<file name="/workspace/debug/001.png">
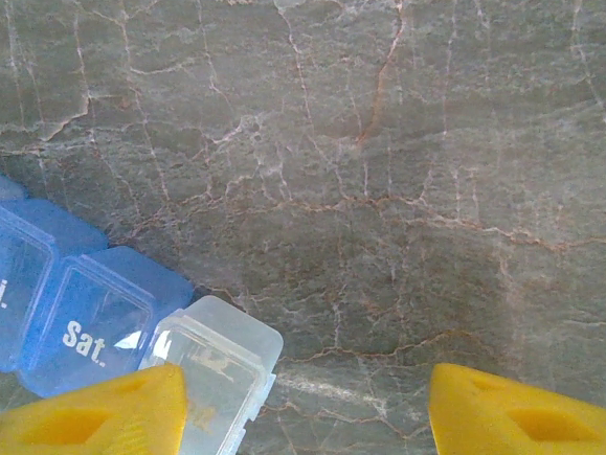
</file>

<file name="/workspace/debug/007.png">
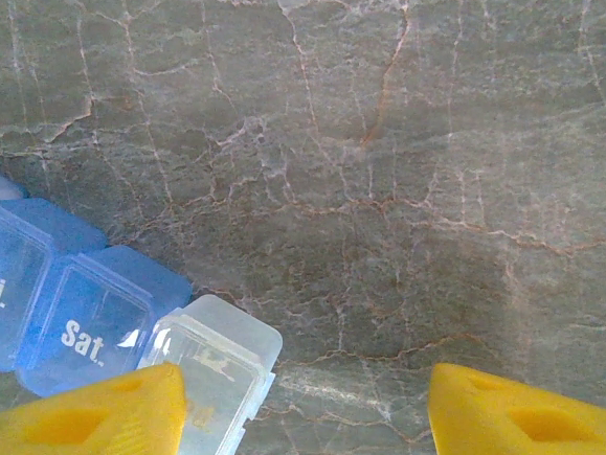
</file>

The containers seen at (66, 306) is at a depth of 4 inches.
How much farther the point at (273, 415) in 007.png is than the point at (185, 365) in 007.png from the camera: 1 inch.
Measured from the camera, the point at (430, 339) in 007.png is 4 inches away.
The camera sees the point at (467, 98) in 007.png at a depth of 4 inches.
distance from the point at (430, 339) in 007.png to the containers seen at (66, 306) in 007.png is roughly 4 inches
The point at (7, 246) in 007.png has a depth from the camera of 4 inches.
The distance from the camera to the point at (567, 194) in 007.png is 4 inches.
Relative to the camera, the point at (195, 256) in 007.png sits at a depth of 4 inches.
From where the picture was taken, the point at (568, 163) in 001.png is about 4 inches away.
